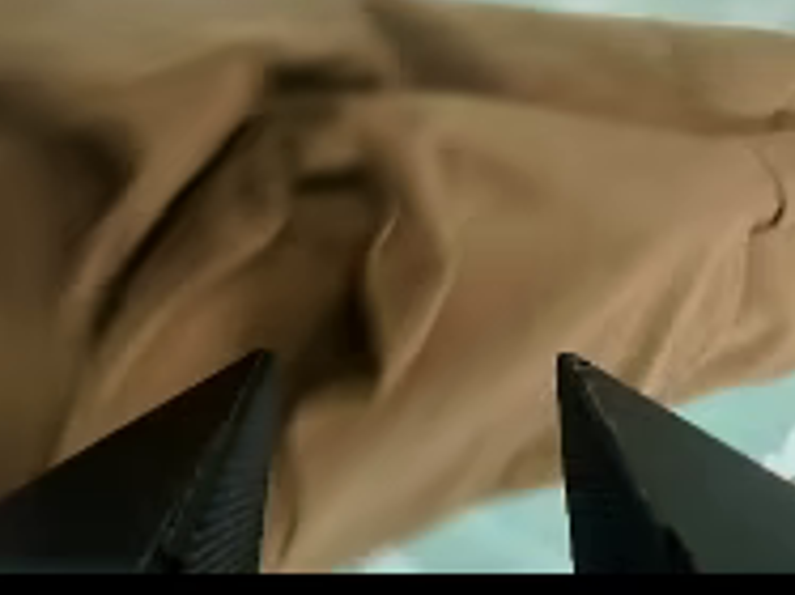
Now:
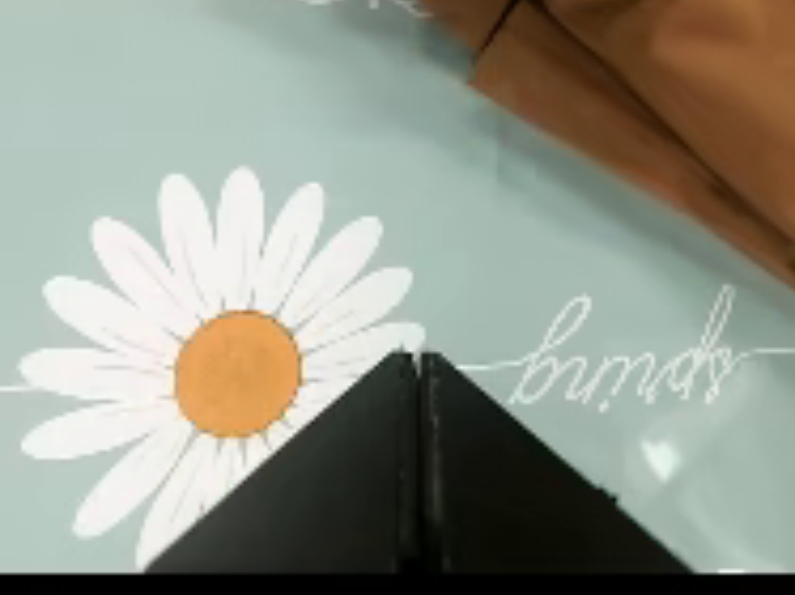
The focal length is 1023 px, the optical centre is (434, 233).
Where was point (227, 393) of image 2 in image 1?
out of view
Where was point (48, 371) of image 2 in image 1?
out of view
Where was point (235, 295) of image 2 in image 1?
out of view
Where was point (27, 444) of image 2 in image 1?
out of view
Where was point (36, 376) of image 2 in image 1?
out of view
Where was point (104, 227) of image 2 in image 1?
out of view
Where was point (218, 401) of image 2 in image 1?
out of view
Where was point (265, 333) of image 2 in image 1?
out of view
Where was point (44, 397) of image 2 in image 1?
out of view
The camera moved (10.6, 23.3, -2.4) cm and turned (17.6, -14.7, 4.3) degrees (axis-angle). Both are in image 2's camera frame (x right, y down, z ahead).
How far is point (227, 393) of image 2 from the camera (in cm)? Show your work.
Match in image 1: out of view, so can't triangulate
Estimated depth ≈ 29.6 cm
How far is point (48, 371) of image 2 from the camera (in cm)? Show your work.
Match in image 1: out of view, so can't triangulate
Estimated depth ≈ 27.2 cm
